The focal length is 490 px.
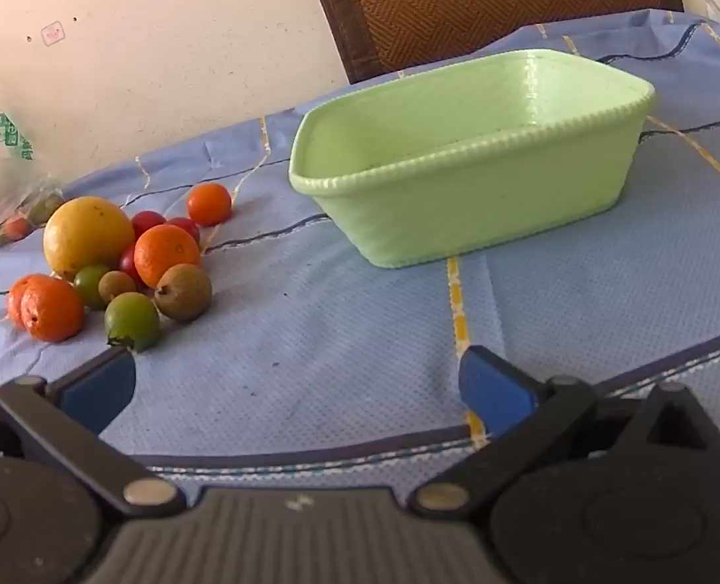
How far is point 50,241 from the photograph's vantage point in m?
0.277

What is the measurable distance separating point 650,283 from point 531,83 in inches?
7.58

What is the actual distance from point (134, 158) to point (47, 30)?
206 millimetres

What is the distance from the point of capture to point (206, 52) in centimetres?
47.4

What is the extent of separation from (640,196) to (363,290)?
146mm

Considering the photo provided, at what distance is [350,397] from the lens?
0.567ft

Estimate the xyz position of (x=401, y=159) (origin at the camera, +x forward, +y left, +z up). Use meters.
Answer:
(0.337, -0.030, 0.092)

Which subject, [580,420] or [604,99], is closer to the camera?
[580,420]

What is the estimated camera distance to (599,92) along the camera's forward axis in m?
0.234

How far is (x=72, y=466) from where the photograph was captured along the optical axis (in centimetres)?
5.9

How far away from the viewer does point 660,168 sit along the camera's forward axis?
0.746 feet

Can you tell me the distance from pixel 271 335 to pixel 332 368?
1.60 inches

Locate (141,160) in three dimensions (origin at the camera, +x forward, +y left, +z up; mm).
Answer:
(523, 254, 151)

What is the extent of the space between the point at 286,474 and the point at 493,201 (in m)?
0.132

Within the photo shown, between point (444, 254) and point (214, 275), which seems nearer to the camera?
point (444, 254)

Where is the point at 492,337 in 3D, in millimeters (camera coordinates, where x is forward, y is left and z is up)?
(176, -48, -17)

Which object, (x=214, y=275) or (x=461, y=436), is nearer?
(x=461, y=436)

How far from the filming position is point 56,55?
46.9cm

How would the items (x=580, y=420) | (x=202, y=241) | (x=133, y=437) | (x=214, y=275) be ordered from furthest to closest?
(x=202, y=241)
(x=214, y=275)
(x=133, y=437)
(x=580, y=420)

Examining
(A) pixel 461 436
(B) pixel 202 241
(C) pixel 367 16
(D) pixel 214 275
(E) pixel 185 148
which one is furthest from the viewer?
(E) pixel 185 148

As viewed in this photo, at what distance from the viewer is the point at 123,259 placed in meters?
0.280

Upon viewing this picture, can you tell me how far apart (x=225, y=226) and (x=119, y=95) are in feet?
1.043

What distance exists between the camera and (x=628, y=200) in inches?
8.52
